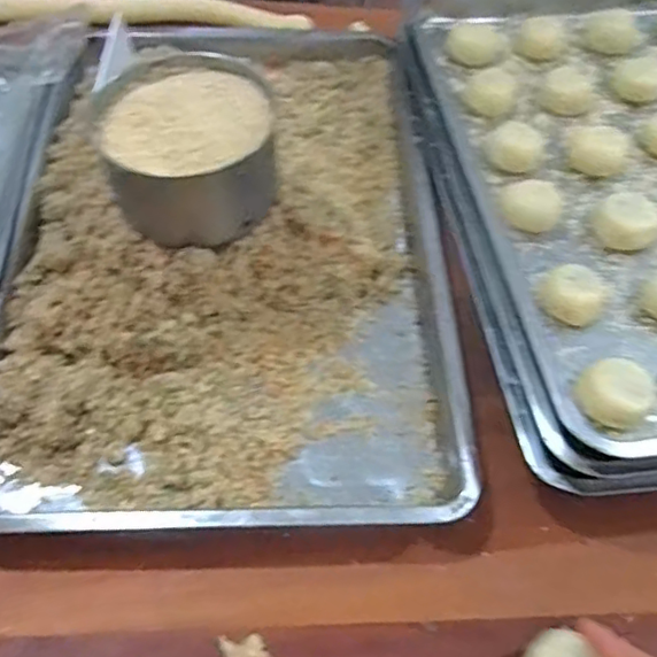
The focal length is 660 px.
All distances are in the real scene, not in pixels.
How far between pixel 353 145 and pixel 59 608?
0.53m

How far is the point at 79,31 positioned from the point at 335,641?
664 millimetres

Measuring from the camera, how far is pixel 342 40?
0.83 m

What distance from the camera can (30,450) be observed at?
1.667 ft

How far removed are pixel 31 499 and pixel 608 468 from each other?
0.43 m

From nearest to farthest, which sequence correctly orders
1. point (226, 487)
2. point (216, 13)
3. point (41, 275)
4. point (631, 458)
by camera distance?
point (631, 458), point (226, 487), point (41, 275), point (216, 13)

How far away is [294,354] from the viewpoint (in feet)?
1.90

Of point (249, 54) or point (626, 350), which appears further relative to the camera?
point (249, 54)

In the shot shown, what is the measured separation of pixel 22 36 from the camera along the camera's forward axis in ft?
2.45

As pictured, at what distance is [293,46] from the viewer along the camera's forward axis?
2.673 feet

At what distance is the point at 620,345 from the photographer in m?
0.54

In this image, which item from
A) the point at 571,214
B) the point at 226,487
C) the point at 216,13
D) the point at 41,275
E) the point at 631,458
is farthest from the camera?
the point at 216,13

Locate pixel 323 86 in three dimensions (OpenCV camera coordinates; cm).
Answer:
(-0.6, -27.9, 77.6)

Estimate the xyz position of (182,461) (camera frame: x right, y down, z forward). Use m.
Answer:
(-0.115, 0.104, 0.510)

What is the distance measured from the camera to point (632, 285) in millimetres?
573

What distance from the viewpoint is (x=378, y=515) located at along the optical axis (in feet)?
1.52

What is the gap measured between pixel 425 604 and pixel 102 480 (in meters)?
0.26

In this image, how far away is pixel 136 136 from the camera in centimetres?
52.4

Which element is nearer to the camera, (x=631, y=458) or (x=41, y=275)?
(x=631, y=458)

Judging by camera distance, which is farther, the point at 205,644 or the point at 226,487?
the point at 226,487

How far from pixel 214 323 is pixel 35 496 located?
0.638 feet

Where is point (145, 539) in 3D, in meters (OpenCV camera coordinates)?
(-0.139, 0.160, 0.490)

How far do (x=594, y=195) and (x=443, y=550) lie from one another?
1.207ft
